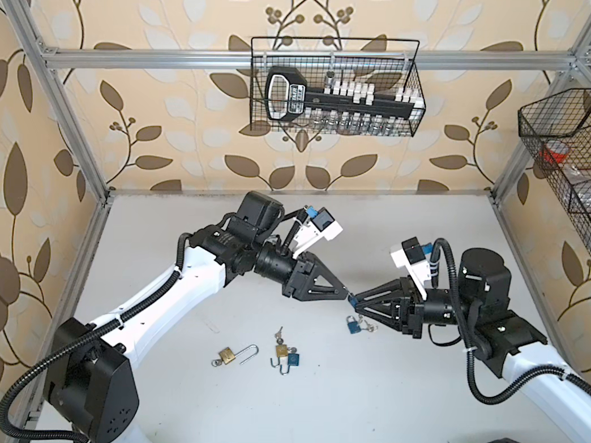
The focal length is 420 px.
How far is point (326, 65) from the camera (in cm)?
93.5
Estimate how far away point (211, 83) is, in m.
1.001
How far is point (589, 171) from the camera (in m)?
0.849
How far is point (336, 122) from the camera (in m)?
0.906
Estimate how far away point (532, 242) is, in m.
1.151
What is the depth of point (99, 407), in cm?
44.0
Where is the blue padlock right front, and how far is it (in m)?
(352, 327), 0.953 m
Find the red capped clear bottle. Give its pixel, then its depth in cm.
(555, 151), 89.1 cm
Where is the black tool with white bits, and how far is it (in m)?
(289, 98), 0.863 m
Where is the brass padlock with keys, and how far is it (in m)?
(281, 349), 0.915 m
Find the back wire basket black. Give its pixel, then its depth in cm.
(388, 64), 92.5 cm
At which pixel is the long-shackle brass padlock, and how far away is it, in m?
(226, 355), 0.910 m
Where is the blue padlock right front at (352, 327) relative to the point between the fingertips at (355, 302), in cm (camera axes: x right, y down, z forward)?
4.4, 9.7, 25.7
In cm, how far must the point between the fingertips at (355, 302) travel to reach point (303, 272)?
11.5
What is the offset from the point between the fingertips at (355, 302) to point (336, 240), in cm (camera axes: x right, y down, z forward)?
-3.6, -10.5, -3.5
